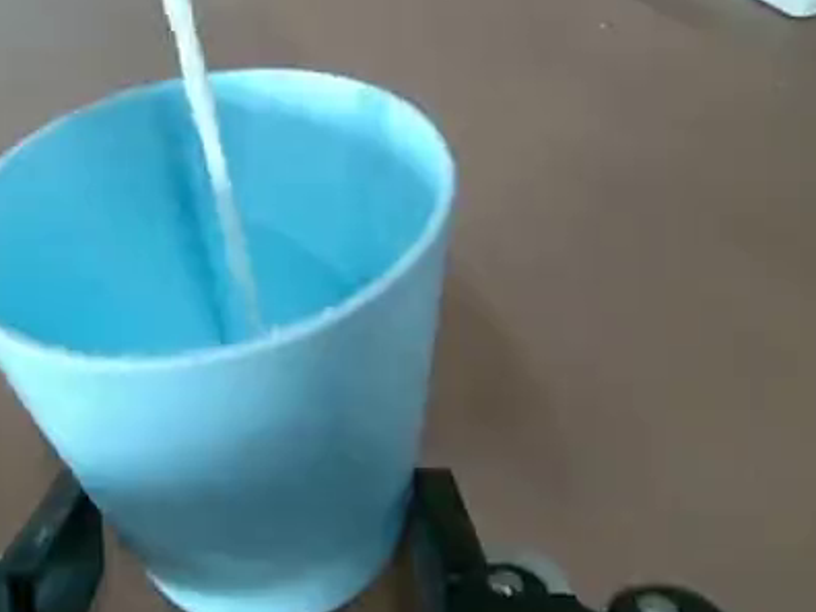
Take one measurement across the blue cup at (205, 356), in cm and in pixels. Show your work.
Actual span ~ 6.8 cm
Endpoints: (62, 456), (453, 185)
Span in pixels = sqrt((453 - 62)**2 + (456 - 185)**2) = 476 px
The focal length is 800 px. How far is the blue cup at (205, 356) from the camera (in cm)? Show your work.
Depth = focal length * actual span / span in pixels = 800 * 6.8 / 476 = 11.4 cm
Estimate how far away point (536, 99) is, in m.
0.283
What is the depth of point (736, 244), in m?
0.217
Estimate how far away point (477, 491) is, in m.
0.169
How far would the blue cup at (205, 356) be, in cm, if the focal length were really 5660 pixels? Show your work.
Depth = focal length * actual span / span in pixels = 5660 * 6.8 / 476 = 80.9 cm
